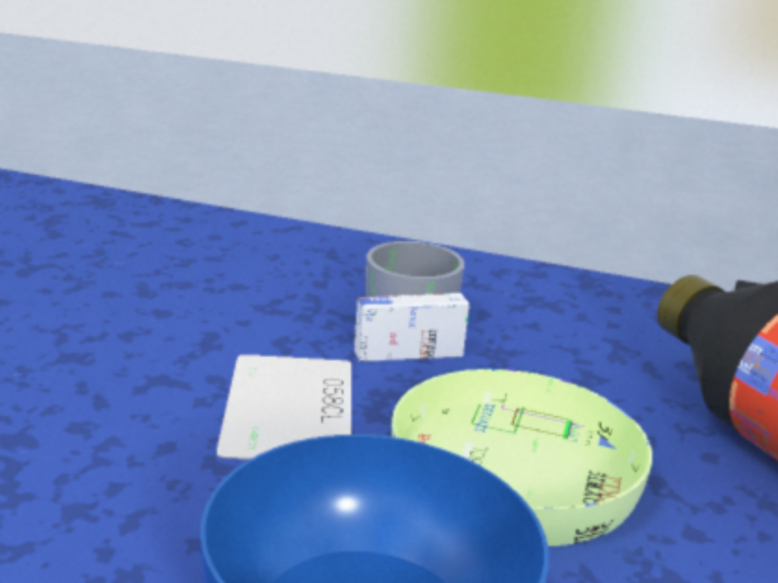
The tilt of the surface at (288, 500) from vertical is 24°.
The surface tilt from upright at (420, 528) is 39°.
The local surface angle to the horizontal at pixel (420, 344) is 90°.
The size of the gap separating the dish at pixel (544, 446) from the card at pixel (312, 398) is 17 mm.
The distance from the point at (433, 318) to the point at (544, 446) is 89 mm.
